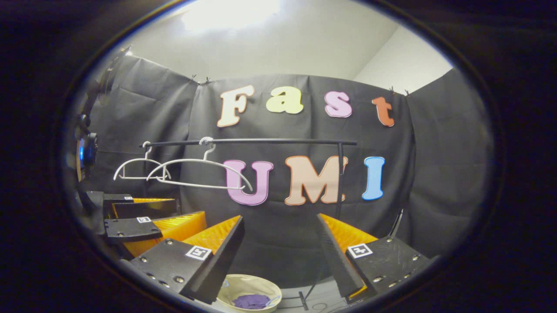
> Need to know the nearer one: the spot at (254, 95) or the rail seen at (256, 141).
rail seen at (256, 141)
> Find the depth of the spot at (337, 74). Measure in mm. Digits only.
1603
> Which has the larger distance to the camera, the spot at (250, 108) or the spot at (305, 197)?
spot at (250, 108)
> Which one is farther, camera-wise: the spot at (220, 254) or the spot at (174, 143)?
spot at (174, 143)
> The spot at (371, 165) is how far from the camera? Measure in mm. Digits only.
728
